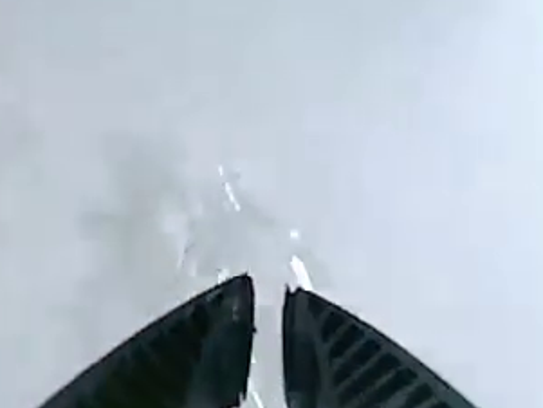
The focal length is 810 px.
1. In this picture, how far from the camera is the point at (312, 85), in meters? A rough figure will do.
0.30 meters or so.
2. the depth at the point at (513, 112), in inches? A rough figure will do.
Around 14 inches.
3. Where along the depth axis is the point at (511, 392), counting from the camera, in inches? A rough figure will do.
The depth is 12 inches.
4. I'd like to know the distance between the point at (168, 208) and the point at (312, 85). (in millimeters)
I get 81 millimeters.
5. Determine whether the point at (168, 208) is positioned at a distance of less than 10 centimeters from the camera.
No
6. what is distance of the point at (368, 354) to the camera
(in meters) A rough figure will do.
The depth is 0.12 meters.
